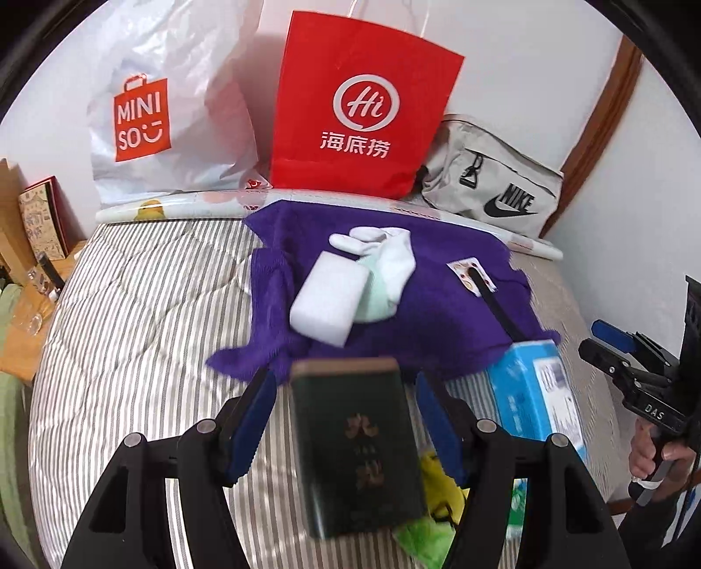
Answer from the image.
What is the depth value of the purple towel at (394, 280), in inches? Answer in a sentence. The distance from the camera to the purple towel at (394, 280) is 10.8 inches.
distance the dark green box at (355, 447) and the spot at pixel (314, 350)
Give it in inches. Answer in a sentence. The real-world distance between the dark green box at (355, 447) and the spot at pixel (314, 350) is approximately 3.7 inches.
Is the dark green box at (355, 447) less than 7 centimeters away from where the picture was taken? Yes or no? no
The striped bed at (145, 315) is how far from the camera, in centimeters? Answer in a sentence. Looking through the camera, the striped bed at (145, 315) is about 22.2 centimeters away.
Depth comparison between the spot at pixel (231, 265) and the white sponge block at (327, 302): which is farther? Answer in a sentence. Comparing how far the spot at pixel (231, 265) and the white sponge block at (327, 302) are from the camera, the farther is the spot at pixel (231, 265).
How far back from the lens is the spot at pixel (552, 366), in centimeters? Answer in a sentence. Relative to the camera, the spot at pixel (552, 366) sits at a depth of 23.0 centimeters.
